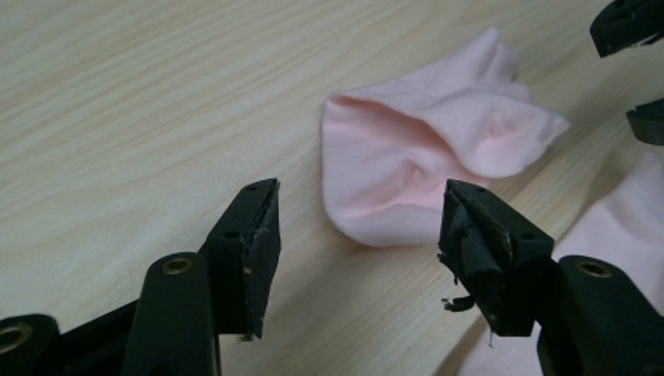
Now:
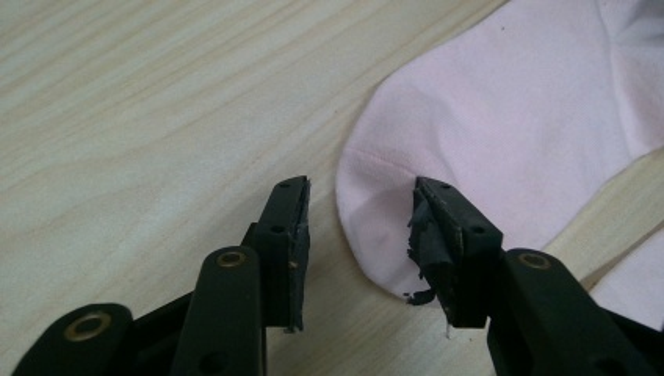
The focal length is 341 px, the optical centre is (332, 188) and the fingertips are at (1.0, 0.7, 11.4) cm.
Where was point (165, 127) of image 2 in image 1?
[160, 164]
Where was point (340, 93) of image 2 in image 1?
[306, 142]
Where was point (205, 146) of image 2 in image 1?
[193, 180]
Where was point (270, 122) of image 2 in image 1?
[247, 164]
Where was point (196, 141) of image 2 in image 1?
[185, 176]
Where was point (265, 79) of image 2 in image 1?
[246, 129]
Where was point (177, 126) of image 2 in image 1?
[171, 163]
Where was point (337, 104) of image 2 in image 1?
[303, 150]
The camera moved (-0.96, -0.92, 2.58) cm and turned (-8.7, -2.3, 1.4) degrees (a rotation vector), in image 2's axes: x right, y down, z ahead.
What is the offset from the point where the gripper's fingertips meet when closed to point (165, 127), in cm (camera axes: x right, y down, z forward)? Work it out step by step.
Match in image 1: (160, 164)
Lens distortion: small
Corrected for the turn = (160, 164) rotated by (8.7, 2.3, -1.4) degrees = (172, 116)
Parallax in y = 116 − 127 = -11 px
Pixels from centre = 116 − 188 = -72 px
Depth = (focal length × move down − pixels from centre × move ahead) / parallax = (341 × (-0.92) − (-72) × 2.58) / (-11) = (-313.72 − (-185.76)) / (-11) = -127.96 / (-11) = 11.6 cm
Right of the camera = (x − centre x) × depth / focal length = (165 − 332) × 11.6 / 341 = -5.7 cm
Down from the camera = (y − centre y) × depth / focal length = (127 − 188) × 11.6 / 341 = -2.1 cm
Offset = (right, down, depth) − fingertips = (-5.7, -2.1, 11.6) − (1.0, 0.7, 11.4) = (-6.7, -2.8, 0.2) cm
Is that point where the fingertips would close? no
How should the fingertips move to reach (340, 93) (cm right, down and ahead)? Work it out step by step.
Match in image 1: (306, 142)
Lens distortion: small
Corrected for the turn = (306, 142) rotated by (8.7, 2.3, -1.4) degrees = (317, 88)
Parallax in x = 317 − 340 = -23 px
Pixels from centre = 317 − 332 = -15 px
Depth = (focal length × move right − pixels from centre × move ahead) / parallax = (341 × (-0.96) − (-15) × 2.58) / (-23) = (-327.36 − (-38.7)) / (-23) = -288.66 / (-23) = 12.6 cm
Right of the camera = (x − centre x) × depth / focal length = (340 − 332) × 12.6 / 341 = 0.3 cm
Down from the camera = (y − centre y) × depth / focal length = (93 − 188) × 12.6 / 341 = -3.5 cm
Offset = (right, down, depth) − fingertips = (0.3, -3.5, 12.6) − (1.0, 0.7, 11.4) = (-0.7, -4.2, 1.2) cm
Is that point where the fingertips would close? no
